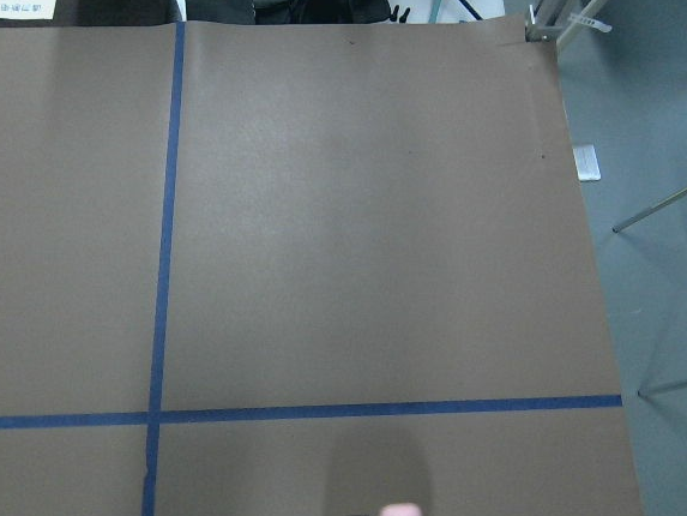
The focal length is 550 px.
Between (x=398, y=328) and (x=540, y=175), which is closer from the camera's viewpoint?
(x=398, y=328)

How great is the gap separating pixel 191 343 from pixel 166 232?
107 millimetres

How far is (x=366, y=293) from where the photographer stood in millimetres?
497

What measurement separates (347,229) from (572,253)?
21.0 centimetres

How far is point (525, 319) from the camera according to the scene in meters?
0.495

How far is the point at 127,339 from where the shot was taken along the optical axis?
0.476 metres

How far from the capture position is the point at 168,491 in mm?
439

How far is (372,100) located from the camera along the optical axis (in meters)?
0.560

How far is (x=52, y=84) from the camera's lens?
552 mm

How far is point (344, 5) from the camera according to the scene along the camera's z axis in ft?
2.245

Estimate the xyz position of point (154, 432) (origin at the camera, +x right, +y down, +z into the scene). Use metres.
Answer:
(-0.155, 0.143, 0.453)

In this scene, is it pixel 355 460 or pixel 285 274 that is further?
pixel 285 274

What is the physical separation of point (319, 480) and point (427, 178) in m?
0.288

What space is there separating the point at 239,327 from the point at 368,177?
0.187m

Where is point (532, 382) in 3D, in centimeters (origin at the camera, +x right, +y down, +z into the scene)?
(16.2, 10.6, 47.8)

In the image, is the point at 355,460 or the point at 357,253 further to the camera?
the point at 357,253

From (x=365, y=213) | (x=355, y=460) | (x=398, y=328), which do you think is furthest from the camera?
(x=365, y=213)

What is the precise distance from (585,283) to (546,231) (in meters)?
0.059

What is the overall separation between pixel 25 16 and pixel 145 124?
0.231 metres

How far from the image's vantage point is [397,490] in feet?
1.467

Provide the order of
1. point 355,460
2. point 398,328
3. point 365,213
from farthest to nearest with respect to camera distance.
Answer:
point 365,213
point 398,328
point 355,460

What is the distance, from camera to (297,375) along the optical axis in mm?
472

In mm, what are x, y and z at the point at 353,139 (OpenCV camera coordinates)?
(9, -116, 545)
